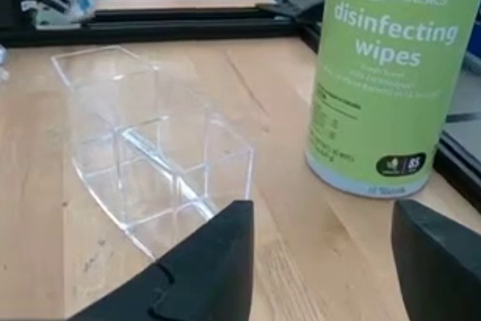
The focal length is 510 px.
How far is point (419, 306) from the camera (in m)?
0.091
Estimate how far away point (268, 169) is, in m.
0.414
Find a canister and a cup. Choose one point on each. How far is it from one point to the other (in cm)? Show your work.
Canister: pixel (400, 36), depth ≈ 32.4 cm
Cup: pixel (154, 154), depth ≈ 41.8 cm
Gap across the image ≈ 19.6 cm
Depth gap = 41.8 - 32.4 = 9.4 cm
Straight-line distance = √(gap across the image² + depth gap²) = √(19.6² + 9.4²) = 21.7 cm
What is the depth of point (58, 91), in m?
0.499
